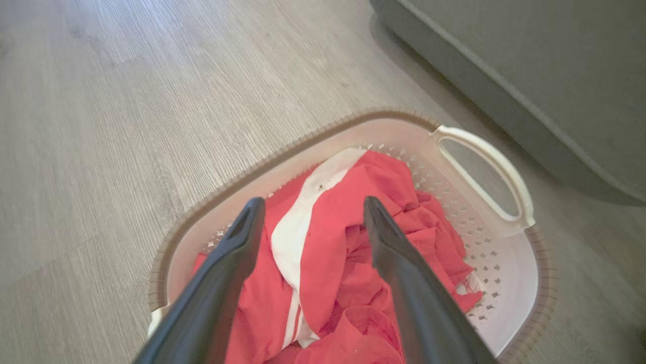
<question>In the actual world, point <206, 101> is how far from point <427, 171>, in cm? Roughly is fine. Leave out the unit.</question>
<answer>38</answer>
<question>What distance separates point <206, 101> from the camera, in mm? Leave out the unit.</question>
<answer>436</answer>
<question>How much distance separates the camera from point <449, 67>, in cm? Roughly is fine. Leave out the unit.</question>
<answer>37</answer>
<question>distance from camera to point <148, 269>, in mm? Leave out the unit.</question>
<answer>331</answer>
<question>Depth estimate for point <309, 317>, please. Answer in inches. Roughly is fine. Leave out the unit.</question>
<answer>8</answer>
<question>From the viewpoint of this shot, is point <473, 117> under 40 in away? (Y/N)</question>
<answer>Y</answer>
